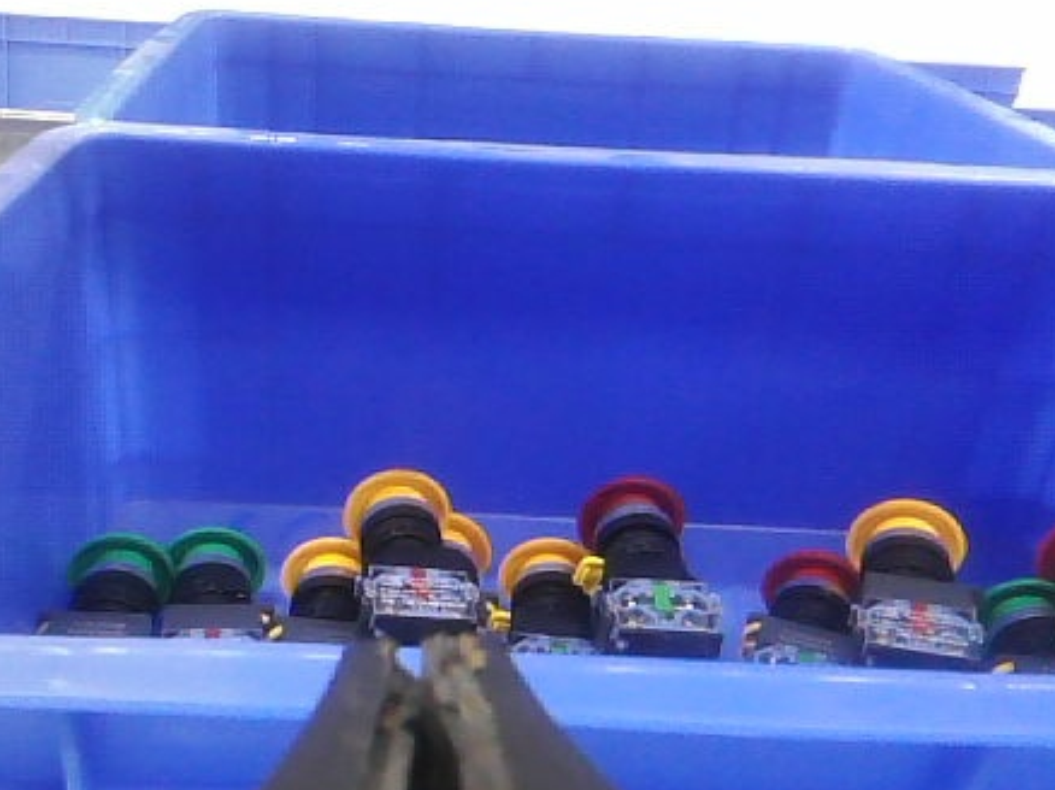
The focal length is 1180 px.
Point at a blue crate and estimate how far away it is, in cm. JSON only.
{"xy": [256, 71], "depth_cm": 74.3}
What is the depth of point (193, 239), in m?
0.456
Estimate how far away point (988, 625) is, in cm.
42.7
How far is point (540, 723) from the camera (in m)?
0.103
